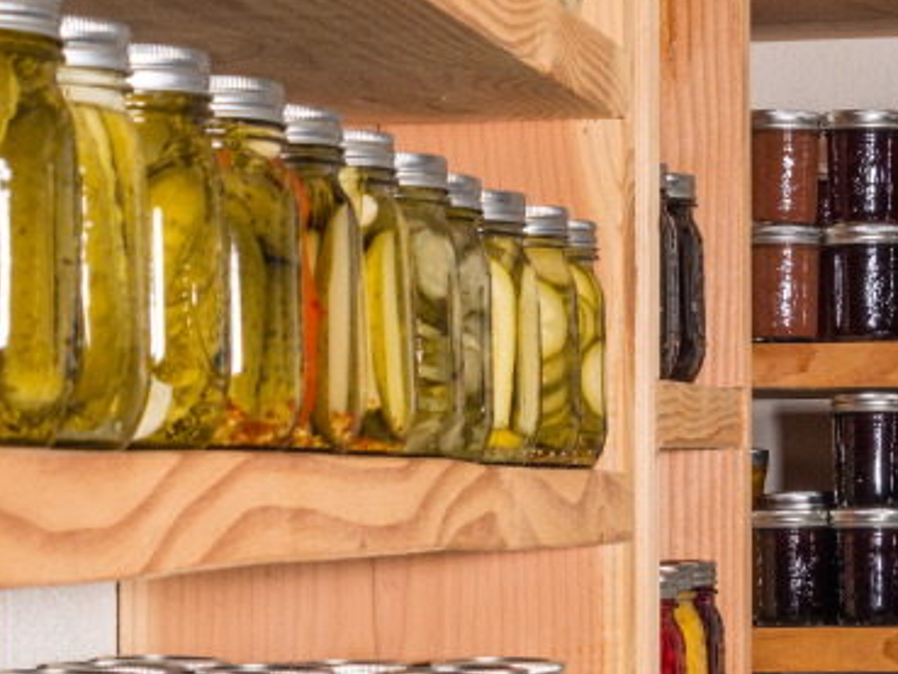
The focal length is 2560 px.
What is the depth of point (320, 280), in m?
1.055
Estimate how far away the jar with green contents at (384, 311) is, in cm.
112.7
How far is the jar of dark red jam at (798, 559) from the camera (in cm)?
265.0
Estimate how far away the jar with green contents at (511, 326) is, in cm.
131.4
